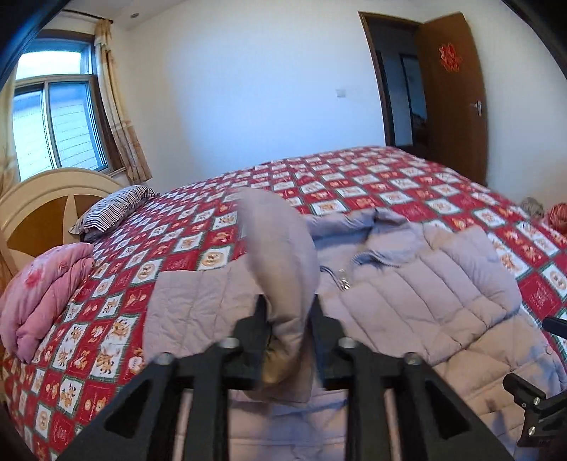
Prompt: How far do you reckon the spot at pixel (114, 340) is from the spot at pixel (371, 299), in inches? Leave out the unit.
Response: 17.4

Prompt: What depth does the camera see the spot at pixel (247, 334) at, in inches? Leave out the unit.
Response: 3.3

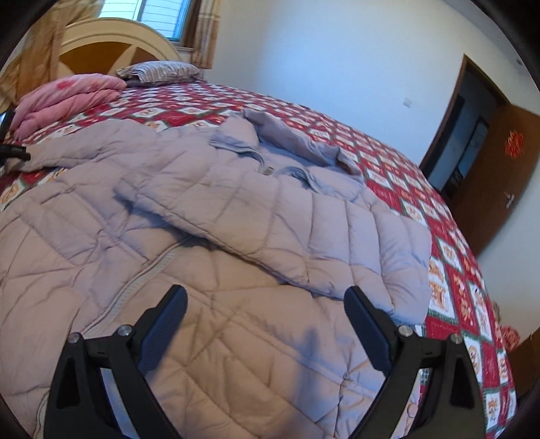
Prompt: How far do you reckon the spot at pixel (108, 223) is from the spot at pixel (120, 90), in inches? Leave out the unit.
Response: 35.4

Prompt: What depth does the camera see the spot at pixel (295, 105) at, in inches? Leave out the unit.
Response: 43.5

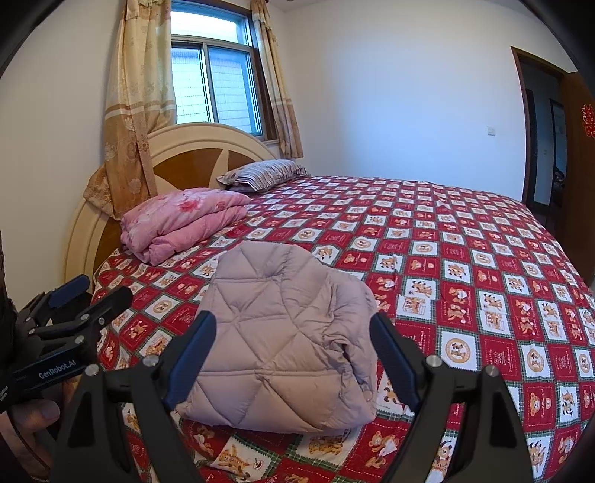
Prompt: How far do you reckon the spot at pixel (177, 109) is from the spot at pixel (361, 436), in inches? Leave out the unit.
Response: 64.0

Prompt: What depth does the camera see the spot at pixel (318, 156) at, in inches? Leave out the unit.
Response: 91.9

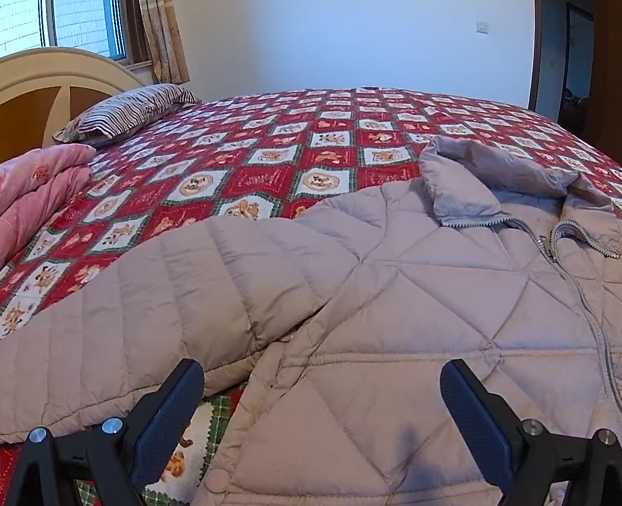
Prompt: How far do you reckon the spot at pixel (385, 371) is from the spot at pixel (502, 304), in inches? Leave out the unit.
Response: 4.1

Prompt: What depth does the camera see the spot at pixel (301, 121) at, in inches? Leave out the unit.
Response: 27.1

